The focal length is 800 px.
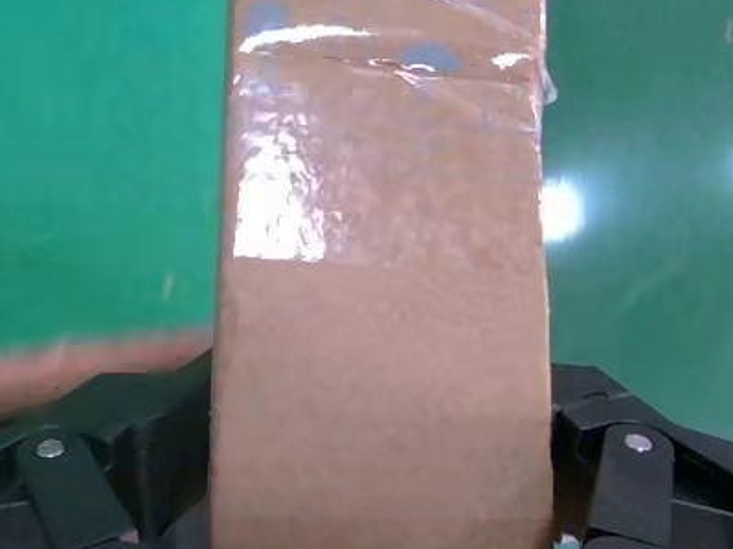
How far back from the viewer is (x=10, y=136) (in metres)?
0.543

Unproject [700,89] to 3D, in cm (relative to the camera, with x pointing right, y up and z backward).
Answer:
(32.2, 17.9, -80.6)

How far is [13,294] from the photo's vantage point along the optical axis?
0.521 m

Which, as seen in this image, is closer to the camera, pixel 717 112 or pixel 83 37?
pixel 83 37

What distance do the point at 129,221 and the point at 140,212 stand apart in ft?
0.035

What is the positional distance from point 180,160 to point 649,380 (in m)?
0.443

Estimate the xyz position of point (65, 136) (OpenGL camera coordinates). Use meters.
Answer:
(-0.214, 0.097, -0.558)

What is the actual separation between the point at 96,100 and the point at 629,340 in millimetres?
485

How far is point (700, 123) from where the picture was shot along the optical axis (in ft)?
2.616

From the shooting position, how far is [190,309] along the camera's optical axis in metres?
0.569

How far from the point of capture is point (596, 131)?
74.8 centimetres

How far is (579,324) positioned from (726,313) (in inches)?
6.43

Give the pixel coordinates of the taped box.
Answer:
[377,281]

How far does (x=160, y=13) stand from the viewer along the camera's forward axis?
1.993ft

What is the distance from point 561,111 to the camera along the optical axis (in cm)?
74.0

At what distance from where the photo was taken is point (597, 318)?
2.323 feet
